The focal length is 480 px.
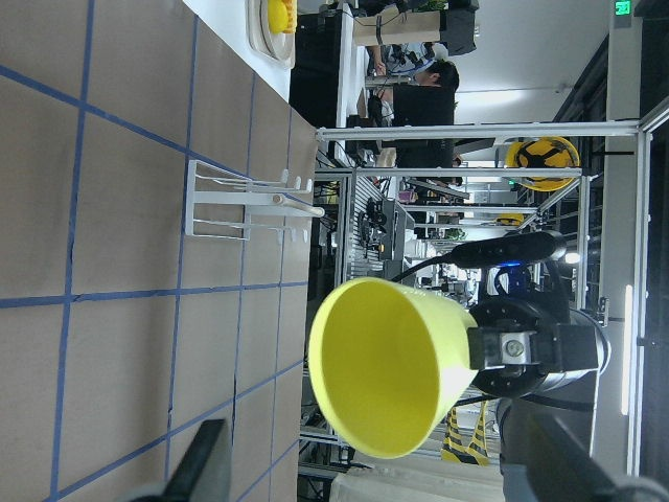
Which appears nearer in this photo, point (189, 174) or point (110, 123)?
point (110, 123)

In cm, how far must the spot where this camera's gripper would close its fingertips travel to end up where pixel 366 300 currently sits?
16.1

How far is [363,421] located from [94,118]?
52.9 cm

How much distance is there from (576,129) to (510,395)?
1.196 metres

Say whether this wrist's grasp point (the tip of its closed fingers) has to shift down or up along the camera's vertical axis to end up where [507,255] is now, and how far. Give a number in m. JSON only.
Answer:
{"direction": "up", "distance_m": 0.055}

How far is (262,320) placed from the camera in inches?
46.27

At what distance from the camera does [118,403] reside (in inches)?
27.00

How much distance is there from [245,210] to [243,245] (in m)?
0.075

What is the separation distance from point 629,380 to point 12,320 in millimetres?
1458

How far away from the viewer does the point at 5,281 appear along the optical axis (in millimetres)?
506

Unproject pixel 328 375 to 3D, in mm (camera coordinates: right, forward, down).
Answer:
(-6, 320, 81)

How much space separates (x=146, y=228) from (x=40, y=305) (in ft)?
0.690

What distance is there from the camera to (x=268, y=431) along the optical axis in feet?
4.062

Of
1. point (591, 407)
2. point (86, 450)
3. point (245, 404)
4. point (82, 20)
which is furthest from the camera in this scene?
point (245, 404)

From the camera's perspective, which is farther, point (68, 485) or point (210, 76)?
point (210, 76)

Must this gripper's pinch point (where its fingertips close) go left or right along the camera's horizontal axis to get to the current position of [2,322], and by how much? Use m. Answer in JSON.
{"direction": "left", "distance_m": 0.362}

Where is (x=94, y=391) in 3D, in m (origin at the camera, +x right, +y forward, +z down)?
(-0.320, 0.639, 0.183)

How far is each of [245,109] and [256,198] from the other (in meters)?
0.293

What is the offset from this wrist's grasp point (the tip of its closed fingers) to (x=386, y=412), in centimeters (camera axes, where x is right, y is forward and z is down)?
(1.9, 14.8, 4.4)

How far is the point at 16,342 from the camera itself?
1.708ft

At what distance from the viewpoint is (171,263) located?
0.794 m

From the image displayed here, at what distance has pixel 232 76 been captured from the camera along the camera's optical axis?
968mm

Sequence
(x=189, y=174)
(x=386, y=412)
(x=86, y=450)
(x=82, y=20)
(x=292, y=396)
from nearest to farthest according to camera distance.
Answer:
1. (x=386, y=412)
2. (x=82, y=20)
3. (x=86, y=450)
4. (x=189, y=174)
5. (x=292, y=396)

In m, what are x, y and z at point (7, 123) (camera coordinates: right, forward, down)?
(-0.340, 0.498, -0.133)

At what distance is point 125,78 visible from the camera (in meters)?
0.667

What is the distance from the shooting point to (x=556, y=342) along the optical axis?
12.37 inches

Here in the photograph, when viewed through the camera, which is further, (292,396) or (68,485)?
(292,396)
